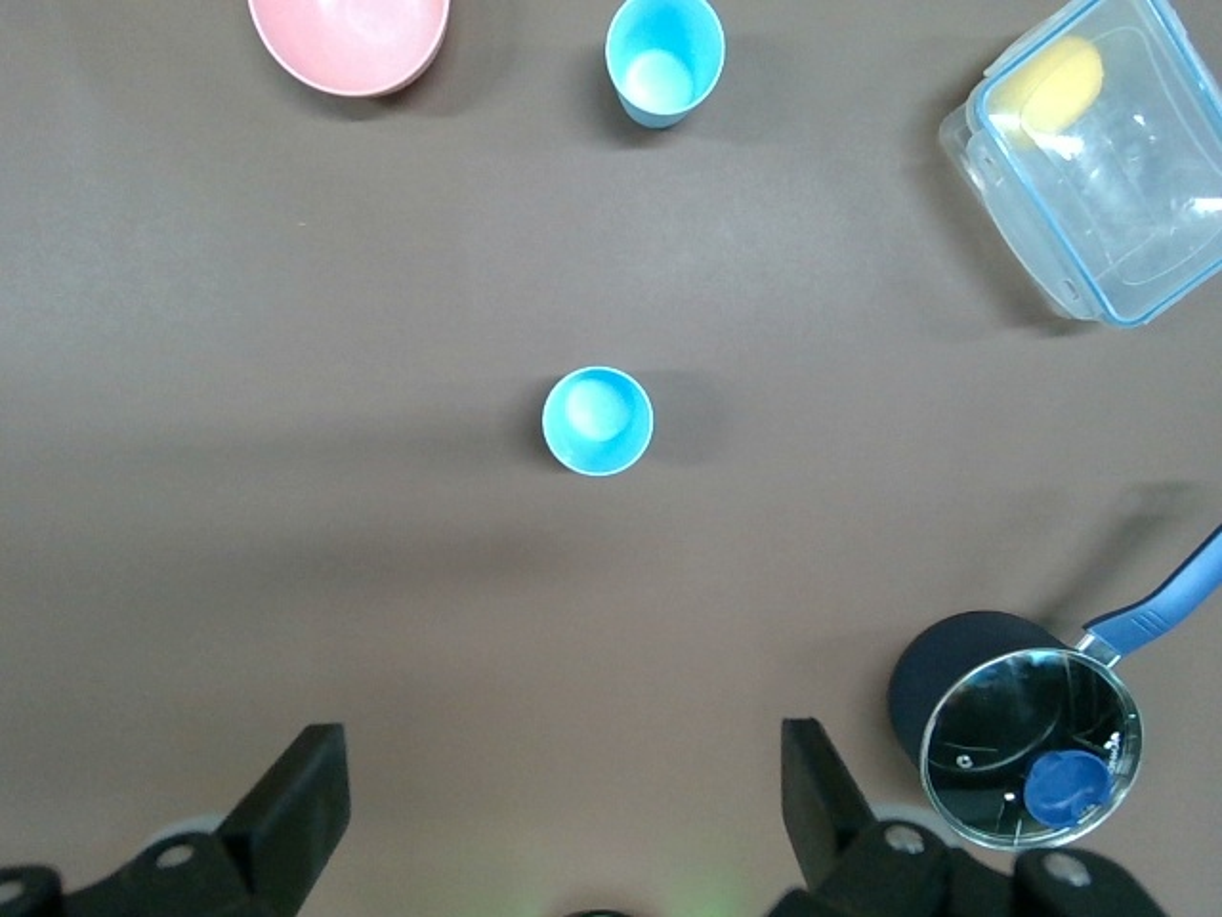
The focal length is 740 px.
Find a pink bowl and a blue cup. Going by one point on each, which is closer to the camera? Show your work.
Pink bowl: pixel (340, 46), depth ≈ 52.7 cm
Blue cup: pixel (596, 411), depth ≈ 59.2 cm
Comparison: 52.7 < 59.2
Answer: pink bowl
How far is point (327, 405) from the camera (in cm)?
59.4
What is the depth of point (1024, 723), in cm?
56.3
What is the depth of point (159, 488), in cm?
60.6
